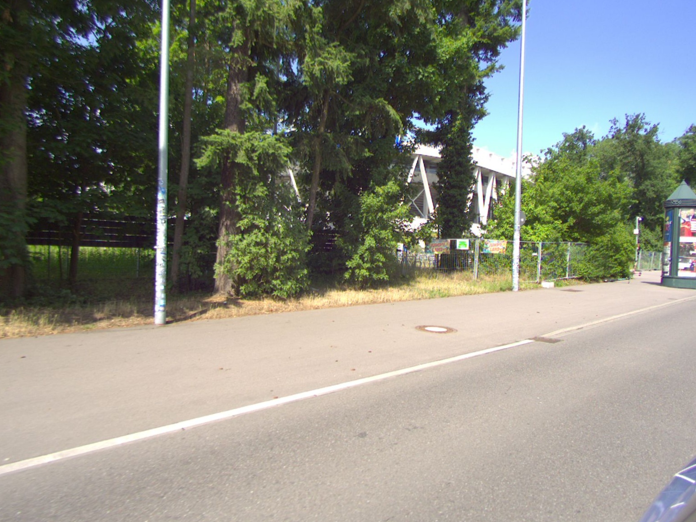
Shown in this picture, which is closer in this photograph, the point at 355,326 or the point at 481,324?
the point at 355,326

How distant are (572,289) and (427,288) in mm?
7907

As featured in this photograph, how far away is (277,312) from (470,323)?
14.4ft

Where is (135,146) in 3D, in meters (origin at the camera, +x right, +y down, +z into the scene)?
(-5.39, -2.79, 11.09)

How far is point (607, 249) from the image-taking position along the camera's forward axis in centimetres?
2903

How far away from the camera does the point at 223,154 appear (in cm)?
1076

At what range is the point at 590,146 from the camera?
6694cm

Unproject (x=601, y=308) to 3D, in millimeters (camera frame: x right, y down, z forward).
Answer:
(7458, 1329, 13566)

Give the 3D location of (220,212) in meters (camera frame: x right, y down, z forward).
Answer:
(-3.25, -1.18, 11.28)

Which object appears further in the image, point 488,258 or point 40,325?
point 488,258

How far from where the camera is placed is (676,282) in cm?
2368

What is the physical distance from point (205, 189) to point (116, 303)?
370cm

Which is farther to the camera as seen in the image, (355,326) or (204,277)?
(204,277)

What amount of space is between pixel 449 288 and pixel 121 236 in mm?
10915

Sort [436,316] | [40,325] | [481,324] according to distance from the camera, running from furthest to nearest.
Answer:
[436,316], [481,324], [40,325]

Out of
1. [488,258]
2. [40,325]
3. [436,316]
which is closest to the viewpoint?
[40,325]

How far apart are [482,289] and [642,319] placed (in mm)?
5982

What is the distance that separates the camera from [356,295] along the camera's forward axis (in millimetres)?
12885

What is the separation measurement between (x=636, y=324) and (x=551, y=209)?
15154mm

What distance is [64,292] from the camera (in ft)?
37.3

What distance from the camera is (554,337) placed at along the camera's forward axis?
895cm

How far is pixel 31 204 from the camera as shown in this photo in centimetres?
959

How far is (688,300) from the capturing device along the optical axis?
17.2 m
